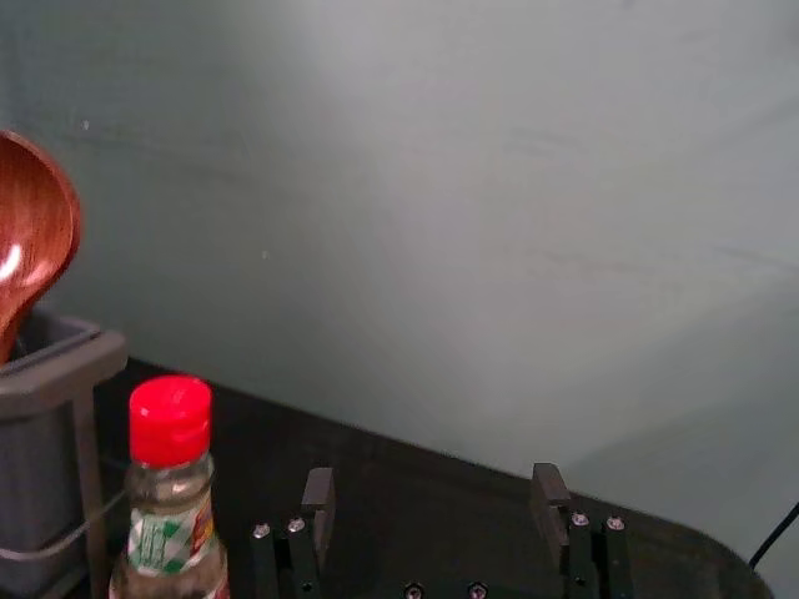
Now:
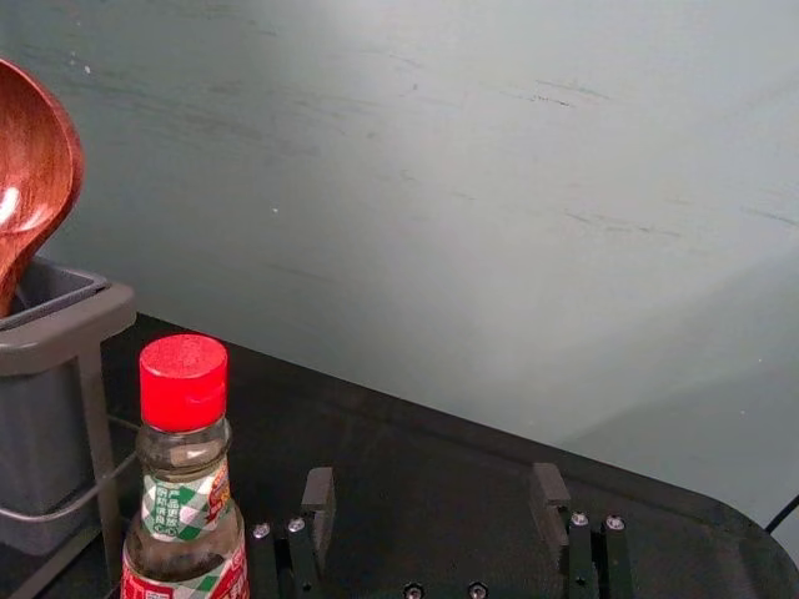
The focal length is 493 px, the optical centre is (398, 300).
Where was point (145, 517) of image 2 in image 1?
[131, 552]
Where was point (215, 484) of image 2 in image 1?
[199, 518]
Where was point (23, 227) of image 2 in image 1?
[25, 282]
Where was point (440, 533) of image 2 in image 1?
[423, 568]
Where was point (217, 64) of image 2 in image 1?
[210, 117]
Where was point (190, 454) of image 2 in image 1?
[175, 489]
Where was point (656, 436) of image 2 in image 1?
[644, 468]
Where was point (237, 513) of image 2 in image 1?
[221, 548]
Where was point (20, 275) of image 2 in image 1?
[20, 325]
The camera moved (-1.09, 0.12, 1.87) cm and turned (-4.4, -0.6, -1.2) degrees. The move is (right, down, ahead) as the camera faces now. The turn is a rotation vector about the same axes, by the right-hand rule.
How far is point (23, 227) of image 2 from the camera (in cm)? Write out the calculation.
Same point in image 1: (25, 282)
Lens distortion: small
Corrected for the turn = (25, 282) rotated by (4.4, 0.6, 1.2) degrees = (32, 236)
Disparity in x = 32 - 23 = 9 px, too small to triangulate
Depth by eye: about 20.2 cm
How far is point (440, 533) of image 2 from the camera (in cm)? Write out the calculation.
Same point in image 1: (423, 568)
Lens distortion: small
Corrected for the turn = (423, 568) rotated by (4.4, 0.6, 1.2) degrees = (422, 521)
Disparity in x = 422 - 440 = -18 px
Pixels from centre = 422 - 398 = 24 px
Depth = (focal length * move right - pixels from centre * move ahead) / disparity = (493 * (-1.09) - 24 * 1.87) / (-18) = (-537.37 - 44.88) / (-18) = -582.25 / (-18) = 32.3 cm
